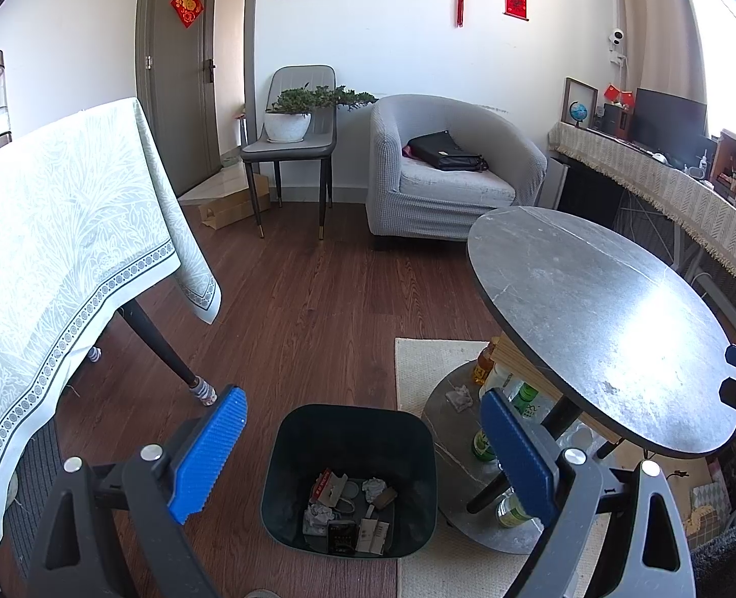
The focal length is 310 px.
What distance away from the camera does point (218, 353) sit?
0.854 meters

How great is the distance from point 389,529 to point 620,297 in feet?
1.875

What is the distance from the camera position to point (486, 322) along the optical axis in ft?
3.348

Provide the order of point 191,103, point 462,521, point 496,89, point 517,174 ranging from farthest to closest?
point 191,103 → point 496,89 → point 517,174 → point 462,521

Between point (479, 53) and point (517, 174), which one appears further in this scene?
point (479, 53)

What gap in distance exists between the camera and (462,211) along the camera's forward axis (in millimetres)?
1144

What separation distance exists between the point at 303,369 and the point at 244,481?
13.91 inches

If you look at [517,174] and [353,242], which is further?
[353,242]

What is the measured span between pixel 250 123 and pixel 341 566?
1961 millimetres

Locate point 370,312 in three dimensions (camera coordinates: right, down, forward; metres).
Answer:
(0.009, 0.046, 1.034)

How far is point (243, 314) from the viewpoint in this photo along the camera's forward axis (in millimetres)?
995

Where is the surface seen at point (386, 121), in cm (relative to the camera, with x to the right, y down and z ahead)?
(7.2, -65.5, 102.0)

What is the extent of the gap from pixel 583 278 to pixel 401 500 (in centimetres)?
50.7

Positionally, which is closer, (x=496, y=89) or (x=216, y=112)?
(x=496, y=89)

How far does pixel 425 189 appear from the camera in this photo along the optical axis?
1098mm

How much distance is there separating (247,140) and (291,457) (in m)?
1.720

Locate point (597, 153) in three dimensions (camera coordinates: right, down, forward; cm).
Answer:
(110.9, -70.3, 107.4)

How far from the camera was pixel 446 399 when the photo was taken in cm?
62.1

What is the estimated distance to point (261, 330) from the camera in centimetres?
94.4

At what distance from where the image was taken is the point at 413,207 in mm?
1147

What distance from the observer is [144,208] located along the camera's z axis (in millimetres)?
346

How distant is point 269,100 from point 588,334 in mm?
1682

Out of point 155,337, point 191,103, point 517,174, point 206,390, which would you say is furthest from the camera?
point 191,103
